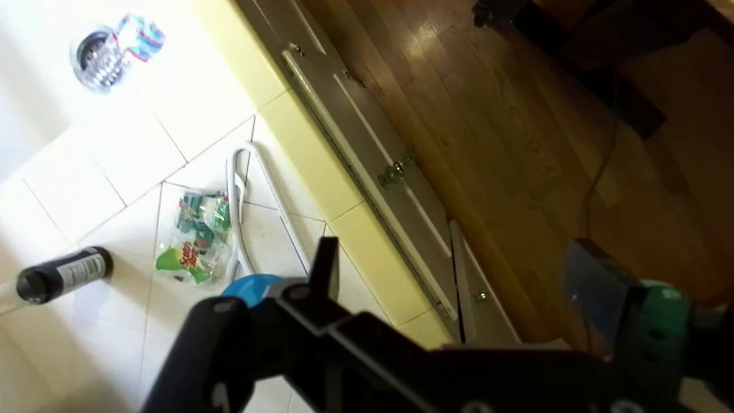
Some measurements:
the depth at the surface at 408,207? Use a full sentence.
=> The z-distance from the camera to the surface at 408,207 is 74.0 centimeters.
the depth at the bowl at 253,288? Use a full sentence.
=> The z-distance from the camera to the bowl at 253,288 is 48.5 centimeters.
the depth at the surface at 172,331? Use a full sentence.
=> The z-distance from the camera to the surface at 172,331 is 56.3 centimeters.
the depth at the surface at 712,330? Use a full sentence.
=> The z-distance from the camera to the surface at 712,330 is 11.0 centimeters.
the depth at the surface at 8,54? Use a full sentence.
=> The z-distance from the camera to the surface at 8,54 is 53.7 centimeters.
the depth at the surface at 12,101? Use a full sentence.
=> The z-distance from the camera to the surface at 12,101 is 54.5 centimeters.
